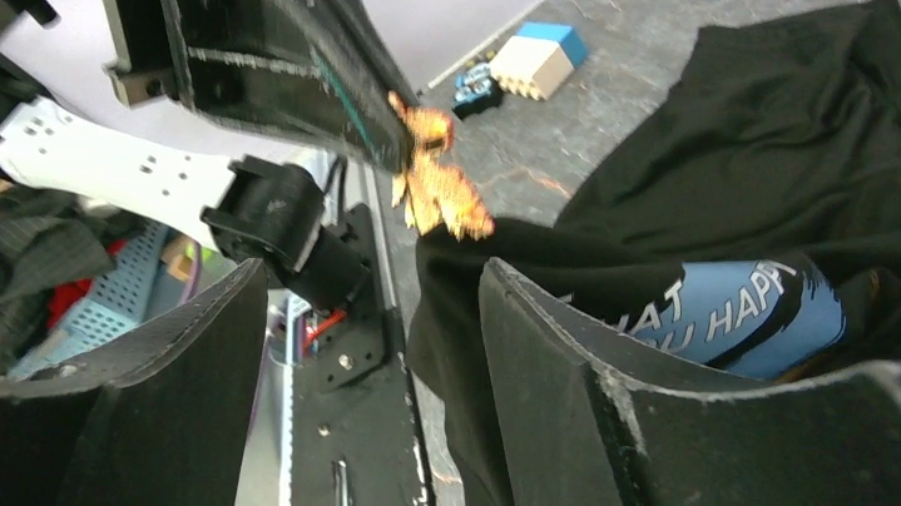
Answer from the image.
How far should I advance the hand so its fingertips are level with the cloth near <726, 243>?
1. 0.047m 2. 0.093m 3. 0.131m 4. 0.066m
2
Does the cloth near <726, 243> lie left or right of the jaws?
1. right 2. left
1
